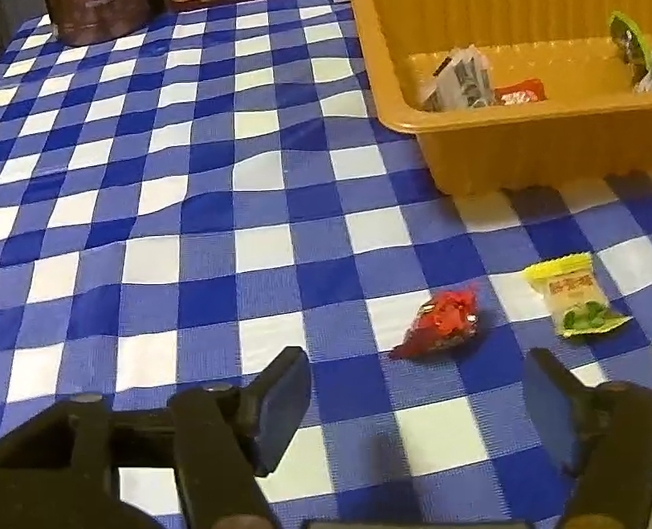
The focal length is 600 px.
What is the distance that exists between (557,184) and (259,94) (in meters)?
0.203

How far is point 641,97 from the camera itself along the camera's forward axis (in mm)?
231

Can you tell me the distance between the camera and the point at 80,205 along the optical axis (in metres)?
0.325

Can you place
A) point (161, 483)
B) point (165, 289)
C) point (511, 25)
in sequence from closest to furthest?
point (161, 483), point (165, 289), point (511, 25)

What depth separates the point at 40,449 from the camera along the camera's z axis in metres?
0.082

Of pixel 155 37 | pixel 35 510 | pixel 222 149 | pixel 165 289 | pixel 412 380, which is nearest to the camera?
pixel 35 510

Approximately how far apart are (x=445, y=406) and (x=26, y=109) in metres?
0.384

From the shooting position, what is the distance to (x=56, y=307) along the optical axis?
27.1 centimetres

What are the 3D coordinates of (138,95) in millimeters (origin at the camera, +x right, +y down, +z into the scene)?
(-138, -118, 406)

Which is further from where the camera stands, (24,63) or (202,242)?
(24,63)

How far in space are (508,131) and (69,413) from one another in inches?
8.61

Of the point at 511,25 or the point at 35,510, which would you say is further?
the point at 511,25

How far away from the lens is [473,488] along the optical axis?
193 millimetres

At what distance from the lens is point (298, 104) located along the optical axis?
37.2cm

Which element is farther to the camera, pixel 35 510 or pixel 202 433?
pixel 202 433

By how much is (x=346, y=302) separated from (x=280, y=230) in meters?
0.058

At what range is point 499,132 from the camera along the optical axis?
9.92 inches

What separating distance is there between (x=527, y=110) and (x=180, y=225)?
0.179 metres

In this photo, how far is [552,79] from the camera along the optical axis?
36.6 cm

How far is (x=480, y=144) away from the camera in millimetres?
258

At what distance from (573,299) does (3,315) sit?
0.876ft

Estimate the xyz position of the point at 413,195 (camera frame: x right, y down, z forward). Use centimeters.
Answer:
(4.5, -3.5, 30.3)

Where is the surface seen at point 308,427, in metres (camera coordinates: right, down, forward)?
(-0.008, 0.061, 0.218)
